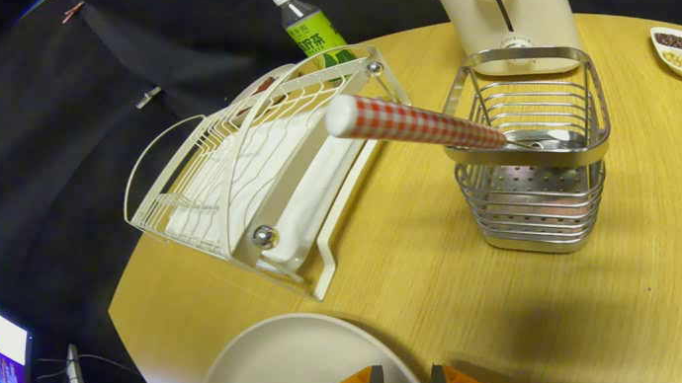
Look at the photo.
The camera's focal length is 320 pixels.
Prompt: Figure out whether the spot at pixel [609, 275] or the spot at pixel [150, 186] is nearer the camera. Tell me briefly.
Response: It looks like the spot at pixel [609, 275] is nearer.

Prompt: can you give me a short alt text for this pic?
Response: a tilted view of a round wooden table with a white wire rack, a metal basket holding a utensil, and part of a white plate.

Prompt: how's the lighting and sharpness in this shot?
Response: it's lit well enough to make out the items on the table, but the image is a bit soft and the dark cloth area shows little detail.

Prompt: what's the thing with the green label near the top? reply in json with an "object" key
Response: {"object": "bottle"}

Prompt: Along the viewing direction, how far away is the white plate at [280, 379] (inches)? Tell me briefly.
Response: The camera is 7.3 in from the white plate at [280, 379].

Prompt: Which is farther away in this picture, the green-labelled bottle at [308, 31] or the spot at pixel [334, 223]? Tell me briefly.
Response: The green-labelled bottle at [308, 31].

